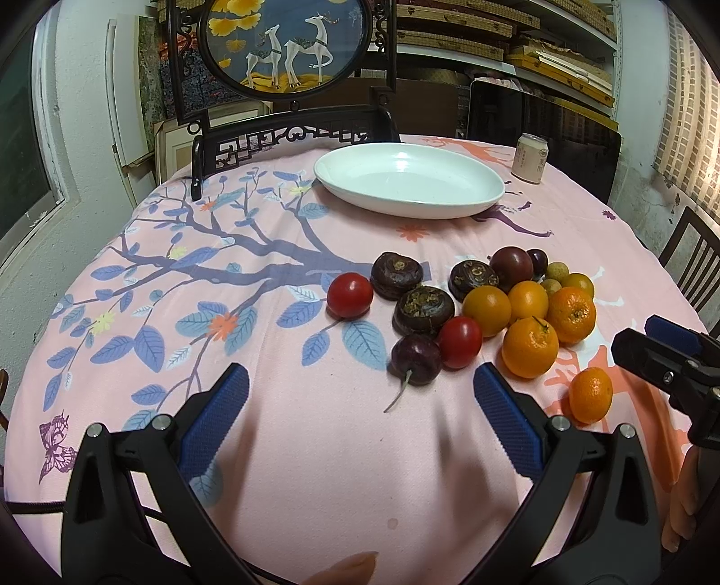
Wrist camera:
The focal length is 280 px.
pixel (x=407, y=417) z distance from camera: 143 millimetres.
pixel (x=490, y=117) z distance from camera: 945 millimetres.
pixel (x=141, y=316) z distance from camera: 188 millimetres.
